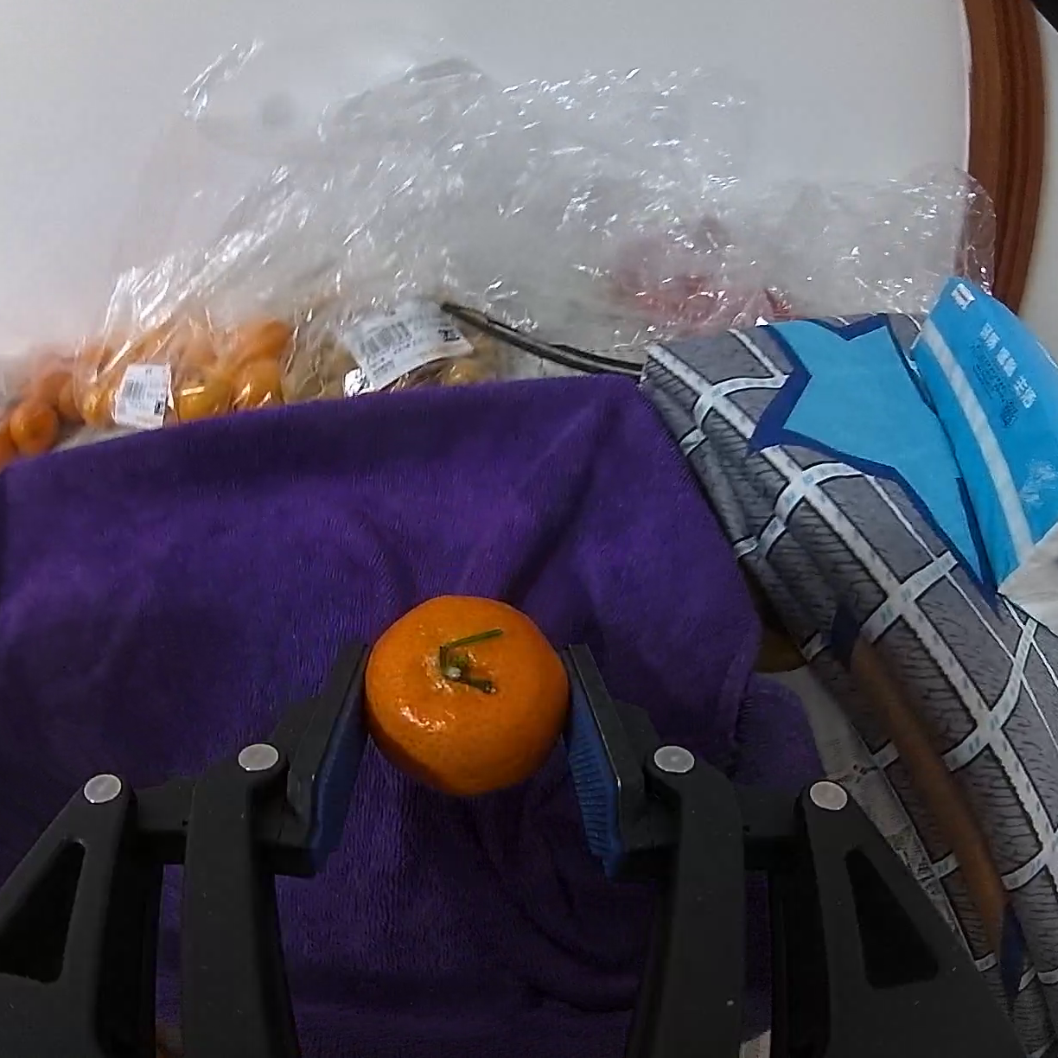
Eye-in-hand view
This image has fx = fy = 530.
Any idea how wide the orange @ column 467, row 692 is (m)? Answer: 0.040 m.
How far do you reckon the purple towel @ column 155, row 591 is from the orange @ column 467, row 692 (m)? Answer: 0.151 m.
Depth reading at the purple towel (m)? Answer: 0.182 m.
